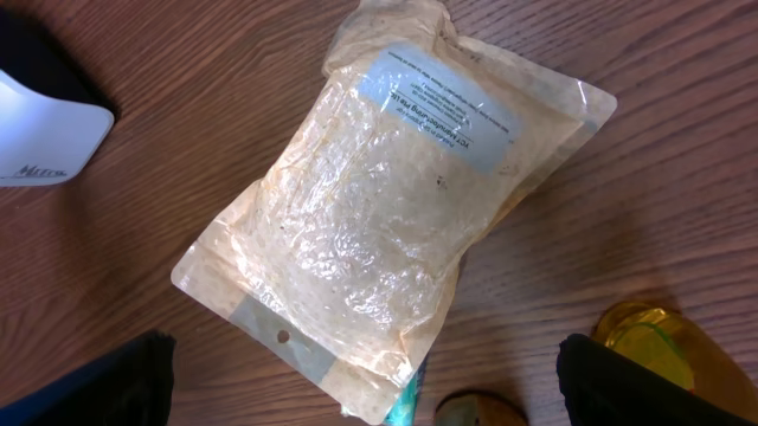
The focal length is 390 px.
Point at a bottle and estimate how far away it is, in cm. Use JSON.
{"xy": [648, 333], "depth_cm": 19.3}
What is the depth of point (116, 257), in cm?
31.8
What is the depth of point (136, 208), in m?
0.30
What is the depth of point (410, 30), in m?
0.19
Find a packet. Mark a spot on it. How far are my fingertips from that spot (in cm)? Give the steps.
Where the fingertips would meet: pixel (374, 352), depth: about 9.5 cm
Packet: pixel (445, 123), depth: about 18.7 cm
Forward = object depth - fingertip depth = 18.7 - 9.5 = 9.2 cm
Right of the fingertips: about 3.5 cm
Down from the fingertips: about -7.8 cm
Distance = sqrt(forward^2 + right^2 + down^2) = sqrt(9.2^2 + 3.5^2 + (-7.8)^2) = 12.6 cm
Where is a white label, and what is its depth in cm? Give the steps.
Pixel: (419, 90)
Edges: (374, 62), (508, 145)
Span in pixels = sqrt((508 - 374)^2 + (145 - 62)^2) = 158 px
Real span: about 7.6 cm
Distance = focal length * real span / span in pixels = 390 * 7.6 / 158 = 18.8 cm
